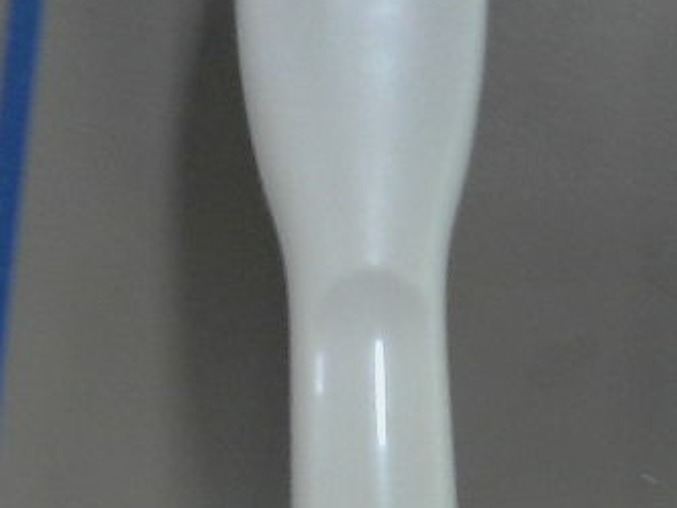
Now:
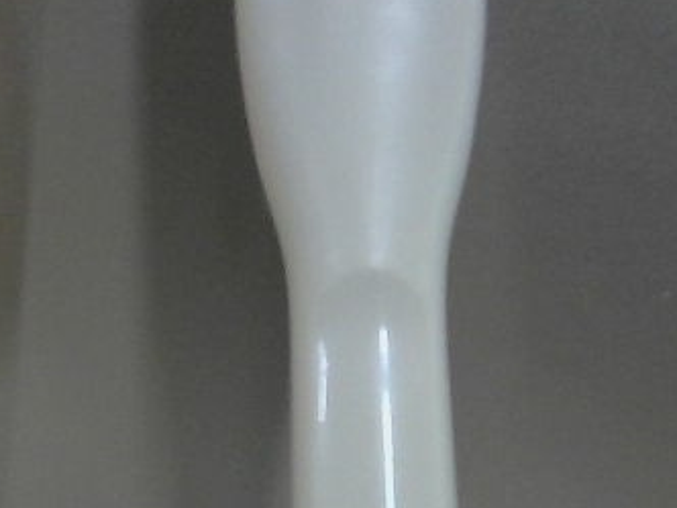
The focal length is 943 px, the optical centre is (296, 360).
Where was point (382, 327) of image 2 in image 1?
moved
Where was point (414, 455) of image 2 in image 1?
moved
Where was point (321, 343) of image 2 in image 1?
moved
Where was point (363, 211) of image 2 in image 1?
moved
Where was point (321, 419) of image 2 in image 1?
moved
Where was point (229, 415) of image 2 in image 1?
out of view
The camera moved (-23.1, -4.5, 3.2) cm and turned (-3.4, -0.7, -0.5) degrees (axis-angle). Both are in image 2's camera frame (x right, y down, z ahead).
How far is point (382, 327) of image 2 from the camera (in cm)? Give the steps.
Match in image 1: it moved, so can't triangulate
Depth ≈ 13.4 cm
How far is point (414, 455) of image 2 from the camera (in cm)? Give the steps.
Match in image 1: it moved, so can't triangulate
Depth ≈ 13.2 cm
